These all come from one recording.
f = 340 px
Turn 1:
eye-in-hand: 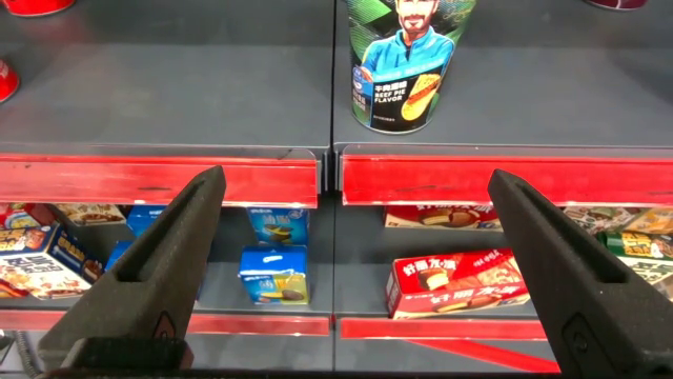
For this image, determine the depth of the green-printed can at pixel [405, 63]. 216 millimetres
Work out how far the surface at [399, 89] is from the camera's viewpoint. 229 millimetres
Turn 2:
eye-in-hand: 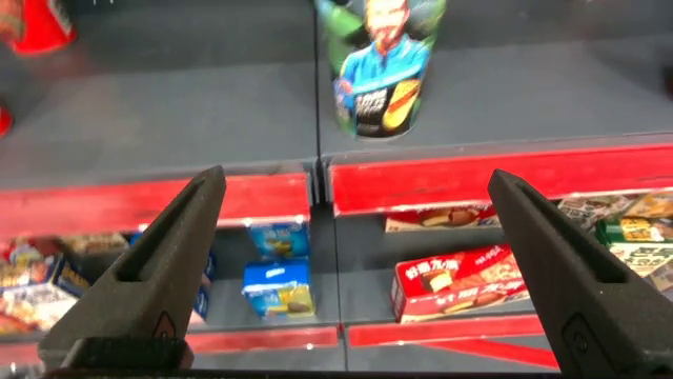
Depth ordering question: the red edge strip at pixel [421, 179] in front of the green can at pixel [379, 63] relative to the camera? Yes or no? No
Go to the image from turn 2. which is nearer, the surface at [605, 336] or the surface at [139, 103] The surface at [605, 336]
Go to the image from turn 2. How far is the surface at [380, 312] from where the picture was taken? 561 millimetres
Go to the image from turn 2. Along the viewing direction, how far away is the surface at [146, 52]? 373 millimetres
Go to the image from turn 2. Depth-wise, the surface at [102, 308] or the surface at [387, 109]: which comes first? The surface at [102, 308]
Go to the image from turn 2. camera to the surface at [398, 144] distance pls 262 millimetres
